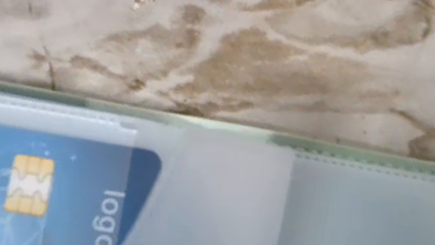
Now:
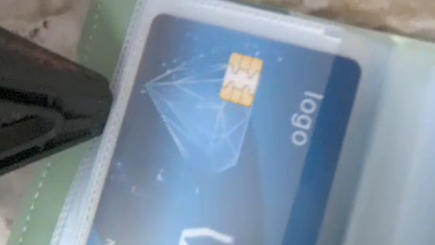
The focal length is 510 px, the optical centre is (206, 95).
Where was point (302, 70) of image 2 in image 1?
moved
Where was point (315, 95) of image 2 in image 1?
moved
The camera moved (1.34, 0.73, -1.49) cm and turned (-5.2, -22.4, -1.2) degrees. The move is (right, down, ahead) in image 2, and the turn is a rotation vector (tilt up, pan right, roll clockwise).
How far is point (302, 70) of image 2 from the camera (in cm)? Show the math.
Same point in image 1: it moved, so can't triangulate
Depth by eye ≈ 11.6 cm
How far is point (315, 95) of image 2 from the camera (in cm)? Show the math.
Same point in image 1: it moved, so can't triangulate
Depth by eye ≈ 11.4 cm
